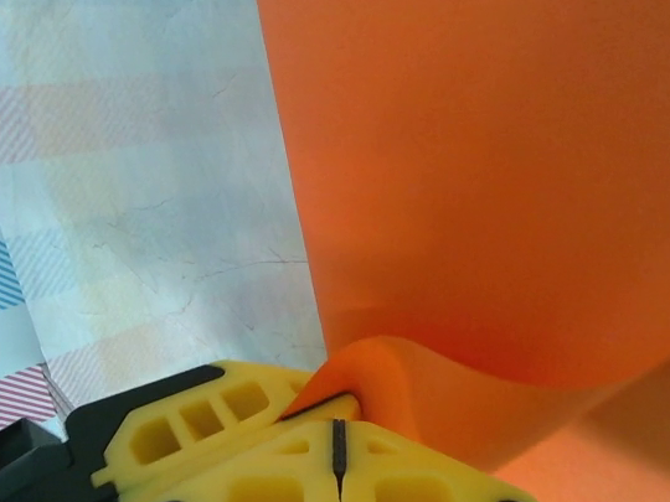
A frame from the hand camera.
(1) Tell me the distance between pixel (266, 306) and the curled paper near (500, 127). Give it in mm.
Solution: roughly 101 mm
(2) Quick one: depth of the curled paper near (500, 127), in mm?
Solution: Maybe 85 mm.
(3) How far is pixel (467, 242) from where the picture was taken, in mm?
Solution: Close to 97 mm.
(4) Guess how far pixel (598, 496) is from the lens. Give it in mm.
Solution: 92 mm or so.
